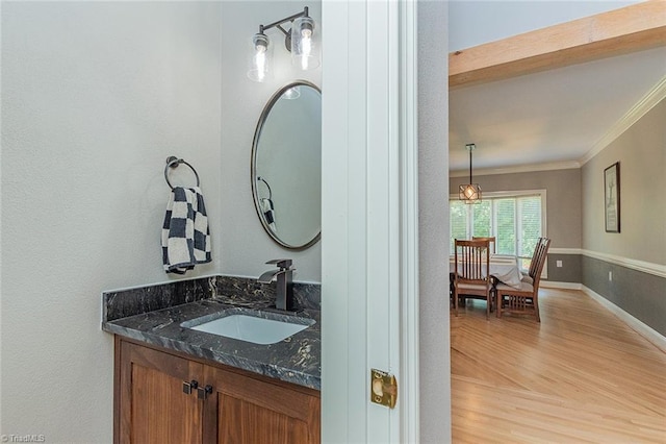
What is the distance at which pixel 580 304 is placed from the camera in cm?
477

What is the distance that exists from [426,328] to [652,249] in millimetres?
3841

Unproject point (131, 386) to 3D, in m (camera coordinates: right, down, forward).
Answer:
(-0.74, 0.60, 1.21)

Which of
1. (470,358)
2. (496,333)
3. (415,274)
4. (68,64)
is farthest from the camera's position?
(496,333)

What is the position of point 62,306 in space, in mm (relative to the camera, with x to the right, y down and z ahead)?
(-938, 295, 1146)

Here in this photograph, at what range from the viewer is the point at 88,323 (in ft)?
3.99

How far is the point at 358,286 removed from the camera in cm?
57

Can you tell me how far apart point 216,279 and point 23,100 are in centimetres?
103

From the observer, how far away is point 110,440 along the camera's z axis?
1254 millimetres

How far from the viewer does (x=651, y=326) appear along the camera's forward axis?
326cm

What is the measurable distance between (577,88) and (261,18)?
2.89 metres

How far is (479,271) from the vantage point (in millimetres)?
4180

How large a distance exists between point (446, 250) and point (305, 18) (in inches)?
46.1

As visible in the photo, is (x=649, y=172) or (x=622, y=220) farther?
(x=622, y=220)

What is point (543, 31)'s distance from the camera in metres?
2.03

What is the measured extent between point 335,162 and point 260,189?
1104mm

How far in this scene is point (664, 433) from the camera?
1.87 meters

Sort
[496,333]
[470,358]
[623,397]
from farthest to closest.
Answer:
[496,333] > [470,358] > [623,397]

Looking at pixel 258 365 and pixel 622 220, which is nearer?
pixel 258 365

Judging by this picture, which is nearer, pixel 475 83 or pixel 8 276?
pixel 8 276

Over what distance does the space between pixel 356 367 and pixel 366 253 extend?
199 mm

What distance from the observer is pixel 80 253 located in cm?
120

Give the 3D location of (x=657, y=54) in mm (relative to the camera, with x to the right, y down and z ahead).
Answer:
(2424, -1249, 2469)
